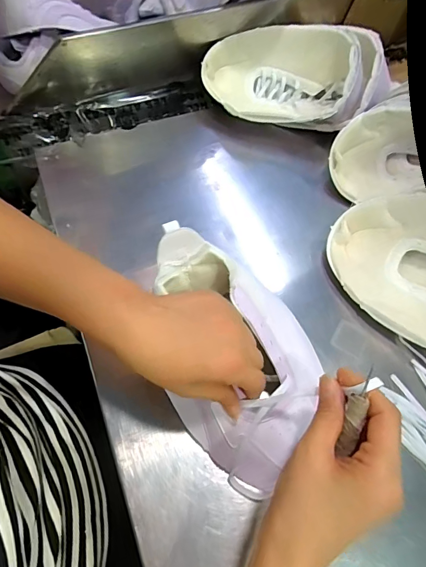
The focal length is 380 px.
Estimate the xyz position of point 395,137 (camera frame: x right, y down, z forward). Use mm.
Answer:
(244, -196, 510)

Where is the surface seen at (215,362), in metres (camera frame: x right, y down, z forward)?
(0.002, 0.057, 0.272)

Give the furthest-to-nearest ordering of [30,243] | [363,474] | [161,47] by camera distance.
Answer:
[161,47] → [30,243] → [363,474]

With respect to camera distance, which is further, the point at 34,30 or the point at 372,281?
the point at 34,30

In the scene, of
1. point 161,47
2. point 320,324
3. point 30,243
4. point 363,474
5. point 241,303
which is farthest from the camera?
point 161,47

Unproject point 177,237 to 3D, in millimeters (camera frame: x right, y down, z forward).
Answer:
(-35, -45, 374)

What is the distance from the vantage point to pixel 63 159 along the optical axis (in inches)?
21.07

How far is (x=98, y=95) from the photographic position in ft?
1.841

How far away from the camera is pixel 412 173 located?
0.516 m

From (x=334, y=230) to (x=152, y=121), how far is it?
12.52 inches

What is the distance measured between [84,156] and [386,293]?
0.432m

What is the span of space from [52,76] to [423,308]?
54.4 cm

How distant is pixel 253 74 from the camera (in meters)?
0.588

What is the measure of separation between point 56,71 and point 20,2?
82 mm

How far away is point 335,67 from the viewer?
0.566 metres

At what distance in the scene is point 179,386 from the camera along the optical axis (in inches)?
11.06

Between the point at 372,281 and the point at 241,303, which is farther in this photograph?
the point at 372,281

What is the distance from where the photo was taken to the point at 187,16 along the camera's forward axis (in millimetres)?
532

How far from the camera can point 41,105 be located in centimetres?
54.0

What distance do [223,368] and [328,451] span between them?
0.283ft

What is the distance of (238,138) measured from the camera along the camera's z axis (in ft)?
1.879

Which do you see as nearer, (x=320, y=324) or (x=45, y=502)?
(x=45, y=502)

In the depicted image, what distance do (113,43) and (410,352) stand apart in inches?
20.86
